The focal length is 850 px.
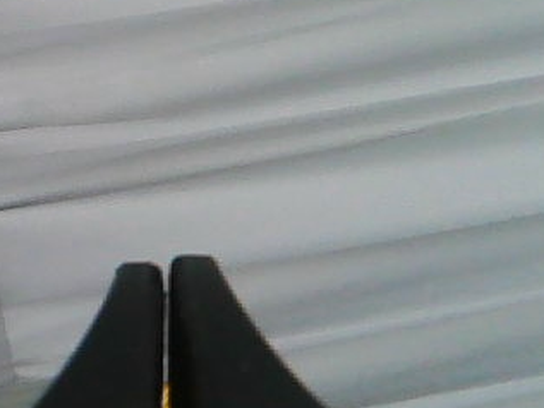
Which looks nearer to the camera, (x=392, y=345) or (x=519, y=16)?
(x=519, y=16)

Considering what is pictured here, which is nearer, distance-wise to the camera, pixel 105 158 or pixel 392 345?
pixel 105 158

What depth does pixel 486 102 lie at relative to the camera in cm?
88.3

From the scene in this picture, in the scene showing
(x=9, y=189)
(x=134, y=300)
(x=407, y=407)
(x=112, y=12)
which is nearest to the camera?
(x=134, y=300)

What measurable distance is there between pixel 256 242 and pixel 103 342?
0.80m

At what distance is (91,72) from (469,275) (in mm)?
470

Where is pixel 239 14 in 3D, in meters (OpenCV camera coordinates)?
(-0.029, -0.178, 0.789)

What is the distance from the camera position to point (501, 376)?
996 mm

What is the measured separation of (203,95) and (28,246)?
232 millimetres

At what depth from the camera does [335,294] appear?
957 millimetres

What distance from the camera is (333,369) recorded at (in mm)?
1011

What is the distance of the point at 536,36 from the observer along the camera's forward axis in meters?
0.86

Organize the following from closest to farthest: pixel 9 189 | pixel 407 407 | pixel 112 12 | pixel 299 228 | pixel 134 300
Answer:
pixel 134 300
pixel 112 12
pixel 9 189
pixel 299 228
pixel 407 407

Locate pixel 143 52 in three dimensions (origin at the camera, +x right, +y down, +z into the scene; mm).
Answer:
(-120, -142, 786)

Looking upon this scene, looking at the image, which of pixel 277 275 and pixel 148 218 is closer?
pixel 148 218

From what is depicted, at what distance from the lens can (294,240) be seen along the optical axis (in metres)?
0.90

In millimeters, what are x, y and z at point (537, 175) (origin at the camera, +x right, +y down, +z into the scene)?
(273, -32, 933)

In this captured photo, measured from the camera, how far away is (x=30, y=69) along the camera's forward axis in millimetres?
767

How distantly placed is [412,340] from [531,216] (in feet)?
0.62

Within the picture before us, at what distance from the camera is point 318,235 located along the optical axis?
90.4 centimetres

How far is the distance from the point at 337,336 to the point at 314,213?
0.16 m

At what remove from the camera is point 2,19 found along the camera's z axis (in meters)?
0.72

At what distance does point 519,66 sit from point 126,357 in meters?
0.83
